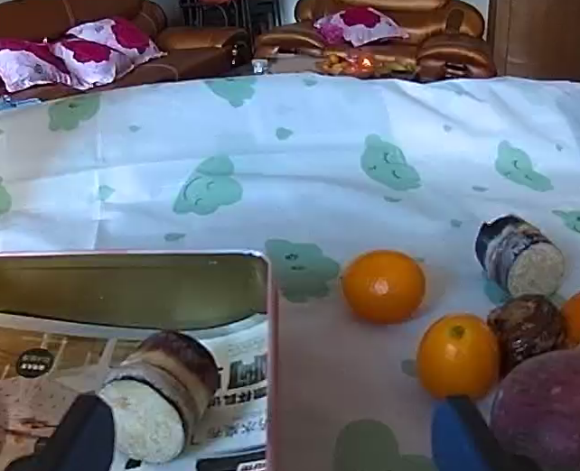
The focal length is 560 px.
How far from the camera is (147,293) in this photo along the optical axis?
243 millimetres

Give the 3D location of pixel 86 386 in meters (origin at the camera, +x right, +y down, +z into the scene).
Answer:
(-0.087, 0.064, 0.219)

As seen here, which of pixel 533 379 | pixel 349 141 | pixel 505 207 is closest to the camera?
pixel 533 379

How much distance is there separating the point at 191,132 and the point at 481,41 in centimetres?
347.5

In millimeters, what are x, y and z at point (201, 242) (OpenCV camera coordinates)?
(-54, 4, 334)

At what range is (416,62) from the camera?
308.9 centimetres

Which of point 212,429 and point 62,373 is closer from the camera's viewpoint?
point 212,429

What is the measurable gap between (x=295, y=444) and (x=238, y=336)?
0.205ft

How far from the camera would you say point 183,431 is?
0.175 m

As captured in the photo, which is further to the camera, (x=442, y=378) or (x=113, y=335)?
(x=113, y=335)

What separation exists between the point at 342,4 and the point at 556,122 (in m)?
3.550

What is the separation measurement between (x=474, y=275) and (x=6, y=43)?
2.489 meters

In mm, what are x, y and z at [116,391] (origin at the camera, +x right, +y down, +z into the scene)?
(-59, 53, 176)

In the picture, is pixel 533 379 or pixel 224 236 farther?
pixel 224 236

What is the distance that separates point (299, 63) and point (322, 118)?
1969 mm

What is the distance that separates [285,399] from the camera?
0.218 m

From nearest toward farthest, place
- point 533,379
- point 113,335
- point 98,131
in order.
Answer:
point 533,379
point 113,335
point 98,131

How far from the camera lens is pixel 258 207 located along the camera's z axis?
1.229ft

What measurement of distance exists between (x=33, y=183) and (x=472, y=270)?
31.1 cm

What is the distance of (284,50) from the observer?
10.974ft

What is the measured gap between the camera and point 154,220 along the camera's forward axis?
363 mm

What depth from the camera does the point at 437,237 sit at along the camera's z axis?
339mm

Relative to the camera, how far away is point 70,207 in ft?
1.233
